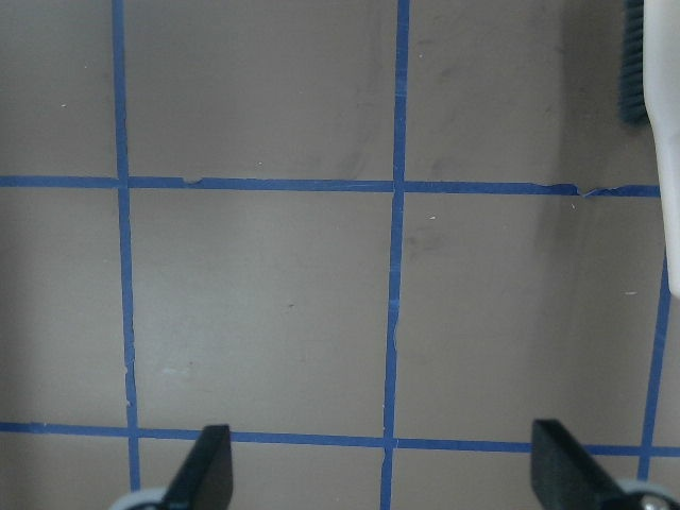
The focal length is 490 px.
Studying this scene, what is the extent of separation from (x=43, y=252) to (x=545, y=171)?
1.506 feet

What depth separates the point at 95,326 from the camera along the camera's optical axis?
0.463 metres

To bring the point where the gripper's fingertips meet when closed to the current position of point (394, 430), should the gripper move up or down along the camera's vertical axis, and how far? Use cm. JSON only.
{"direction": "down", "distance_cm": 10.9}

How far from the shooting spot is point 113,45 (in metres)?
0.423

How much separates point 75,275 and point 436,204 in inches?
13.27

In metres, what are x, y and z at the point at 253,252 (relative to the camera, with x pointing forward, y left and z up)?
(0.445, 0.084, -0.001)

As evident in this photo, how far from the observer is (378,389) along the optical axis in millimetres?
459

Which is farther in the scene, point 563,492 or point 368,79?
point 368,79

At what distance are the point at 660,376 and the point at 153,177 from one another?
19.37 inches

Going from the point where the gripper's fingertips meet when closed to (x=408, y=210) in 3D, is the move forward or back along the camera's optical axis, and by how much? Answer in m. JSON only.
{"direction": "forward", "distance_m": 0.274}

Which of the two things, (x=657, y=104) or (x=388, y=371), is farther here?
(x=388, y=371)

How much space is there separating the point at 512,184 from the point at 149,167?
320 millimetres

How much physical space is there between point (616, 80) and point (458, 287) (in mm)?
218

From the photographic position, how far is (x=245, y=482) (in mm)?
479

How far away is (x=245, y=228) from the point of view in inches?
17.41

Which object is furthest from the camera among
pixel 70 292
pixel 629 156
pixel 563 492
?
pixel 70 292

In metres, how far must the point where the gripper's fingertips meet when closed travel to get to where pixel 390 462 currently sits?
0.342

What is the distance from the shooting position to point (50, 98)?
43.2 cm

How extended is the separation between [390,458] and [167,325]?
246 millimetres

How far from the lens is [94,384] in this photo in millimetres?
471

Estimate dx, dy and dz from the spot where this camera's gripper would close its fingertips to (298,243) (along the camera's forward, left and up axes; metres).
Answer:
(0.282, 0.054, 0.067)

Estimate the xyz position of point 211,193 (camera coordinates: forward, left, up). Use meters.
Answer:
(0.439, 0.120, 0.052)

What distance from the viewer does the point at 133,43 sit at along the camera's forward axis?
42.2 centimetres

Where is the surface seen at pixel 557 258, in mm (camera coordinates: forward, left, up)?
(434, -186, -6)

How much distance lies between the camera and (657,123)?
1.195ft

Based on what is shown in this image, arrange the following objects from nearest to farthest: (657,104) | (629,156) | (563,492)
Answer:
(563,492)
(657,104)
(629,156)

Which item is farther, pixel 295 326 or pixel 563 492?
pixel 295 326
